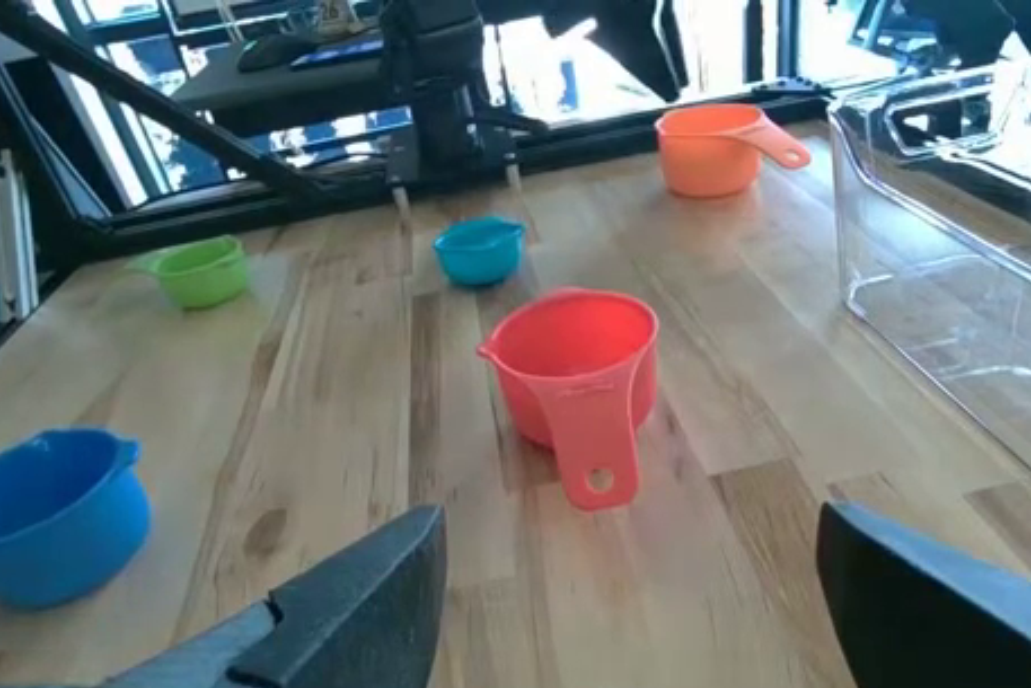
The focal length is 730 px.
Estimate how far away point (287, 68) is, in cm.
104.3
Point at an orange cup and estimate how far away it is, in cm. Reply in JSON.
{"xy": [716, 136], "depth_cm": 56.5}
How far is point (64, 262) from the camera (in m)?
0.670
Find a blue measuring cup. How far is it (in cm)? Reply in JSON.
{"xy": [57, 556], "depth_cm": 29.1}
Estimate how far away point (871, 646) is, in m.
0.090
